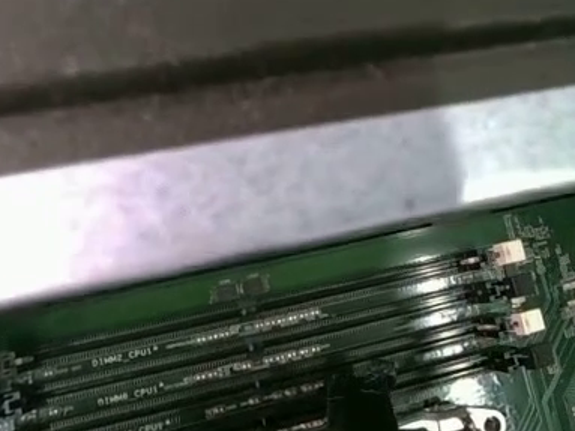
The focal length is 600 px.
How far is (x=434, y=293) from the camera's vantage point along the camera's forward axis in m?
0.186

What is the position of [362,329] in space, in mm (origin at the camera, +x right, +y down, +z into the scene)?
(23, 34, 183)

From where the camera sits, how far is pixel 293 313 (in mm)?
182

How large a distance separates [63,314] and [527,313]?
13.4 cm

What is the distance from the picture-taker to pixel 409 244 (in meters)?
0.188

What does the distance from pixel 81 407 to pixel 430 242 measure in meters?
0.112

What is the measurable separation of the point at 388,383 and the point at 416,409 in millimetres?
11

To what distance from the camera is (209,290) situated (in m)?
0.180

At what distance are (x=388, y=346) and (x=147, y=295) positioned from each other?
0.239ft

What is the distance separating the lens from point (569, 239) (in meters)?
0.197

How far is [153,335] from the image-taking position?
0.176 metres

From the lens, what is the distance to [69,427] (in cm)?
16.9

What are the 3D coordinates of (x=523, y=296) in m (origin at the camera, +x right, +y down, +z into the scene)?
(0.070, 0.024, 0.176)

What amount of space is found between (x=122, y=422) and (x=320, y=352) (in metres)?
0.059

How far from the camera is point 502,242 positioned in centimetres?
19.5

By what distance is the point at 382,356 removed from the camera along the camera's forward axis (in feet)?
0.596

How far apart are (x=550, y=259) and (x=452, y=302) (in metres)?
0.040

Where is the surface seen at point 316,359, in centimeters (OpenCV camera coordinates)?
(0.9, 4.2, 18.0)
